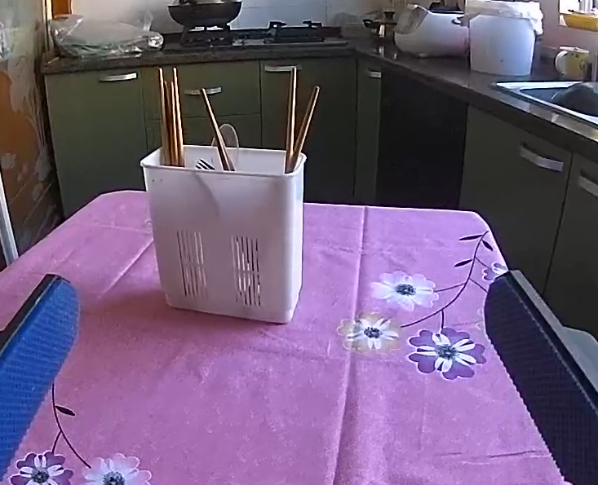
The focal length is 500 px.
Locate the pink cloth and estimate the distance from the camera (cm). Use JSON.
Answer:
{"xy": [280, 421], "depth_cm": 38.0}

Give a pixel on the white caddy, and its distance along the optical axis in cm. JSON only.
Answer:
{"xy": [227, 237], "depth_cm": 45.1}

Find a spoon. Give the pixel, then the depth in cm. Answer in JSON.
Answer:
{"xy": [228, 140], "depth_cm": 46.7}

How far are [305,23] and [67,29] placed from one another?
1089mm

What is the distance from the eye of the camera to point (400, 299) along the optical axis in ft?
1.73

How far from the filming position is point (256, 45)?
189.9 cm

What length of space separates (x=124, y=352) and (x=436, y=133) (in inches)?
45.56

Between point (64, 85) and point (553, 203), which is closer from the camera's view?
point (553, 203)

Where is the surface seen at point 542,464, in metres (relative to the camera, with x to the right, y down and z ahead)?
(0.180, 0.174, 0.320)

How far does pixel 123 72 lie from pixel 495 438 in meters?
1.85

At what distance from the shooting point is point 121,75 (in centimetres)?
179.6

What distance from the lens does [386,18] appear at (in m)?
2.13

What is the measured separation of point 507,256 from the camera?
3.583 ft

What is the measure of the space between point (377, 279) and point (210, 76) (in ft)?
5.06

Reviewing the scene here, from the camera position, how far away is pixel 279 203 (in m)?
0.42

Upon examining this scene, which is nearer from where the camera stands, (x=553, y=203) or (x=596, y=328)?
(x=596, y=328)

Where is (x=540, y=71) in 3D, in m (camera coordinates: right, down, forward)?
(0.758, -0.496, 1.364)

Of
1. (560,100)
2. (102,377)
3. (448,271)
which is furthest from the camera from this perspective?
(560,100)

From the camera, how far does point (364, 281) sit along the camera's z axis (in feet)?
1.84

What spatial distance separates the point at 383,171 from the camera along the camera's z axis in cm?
182.9
